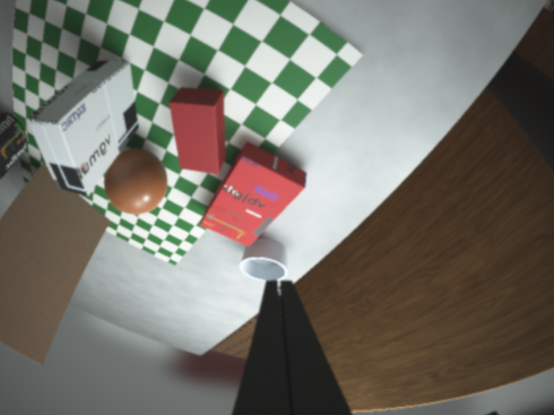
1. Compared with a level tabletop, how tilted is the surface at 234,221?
0°
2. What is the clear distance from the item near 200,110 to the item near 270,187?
9 mm
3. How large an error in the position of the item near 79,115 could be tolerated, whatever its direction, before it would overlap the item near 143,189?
10 mm
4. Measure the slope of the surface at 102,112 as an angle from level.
90°
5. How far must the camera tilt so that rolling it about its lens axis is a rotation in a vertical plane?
41°
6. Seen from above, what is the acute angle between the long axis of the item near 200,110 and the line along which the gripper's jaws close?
87°
